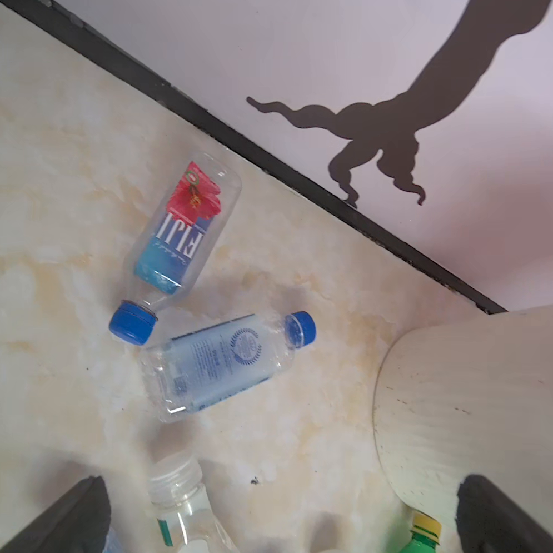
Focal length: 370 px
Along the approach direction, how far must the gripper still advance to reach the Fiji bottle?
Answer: 9in.
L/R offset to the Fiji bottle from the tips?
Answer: Left: 3in.
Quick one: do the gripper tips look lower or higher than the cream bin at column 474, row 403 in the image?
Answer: Lower.
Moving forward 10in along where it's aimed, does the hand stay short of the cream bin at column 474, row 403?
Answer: No.
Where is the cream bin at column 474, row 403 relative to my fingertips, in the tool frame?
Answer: Right: 7in, down: 6in, forward: 8in.
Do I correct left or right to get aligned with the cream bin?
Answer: Right.
